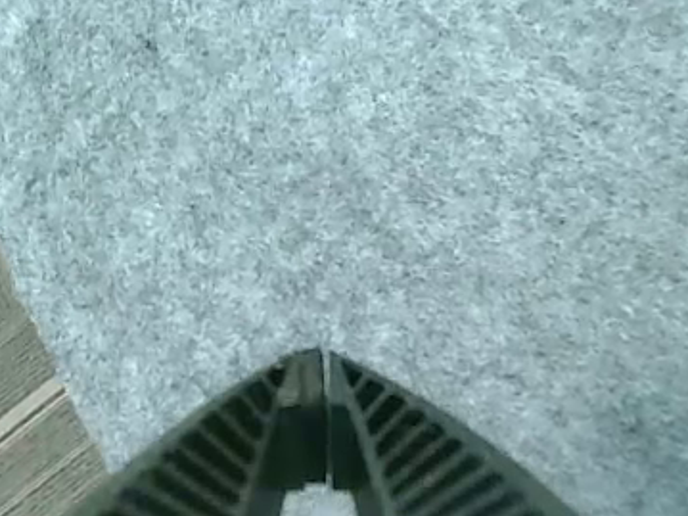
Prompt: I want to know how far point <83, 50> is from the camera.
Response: Its depth is about 26.9 cm.

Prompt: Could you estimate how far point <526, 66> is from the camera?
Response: It's roughly 21.5 cm from the lens.

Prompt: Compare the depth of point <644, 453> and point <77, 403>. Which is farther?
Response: Point <77, 403> is deeper.

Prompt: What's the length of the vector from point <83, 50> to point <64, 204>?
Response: Somewhere around 4.9 cm.

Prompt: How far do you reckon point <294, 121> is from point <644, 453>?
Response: Close to 12.3 cm.

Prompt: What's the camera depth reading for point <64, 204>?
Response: Maybe 25.9 cm.

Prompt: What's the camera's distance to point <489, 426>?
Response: Roughly 20.2 cm from the viewpoint.

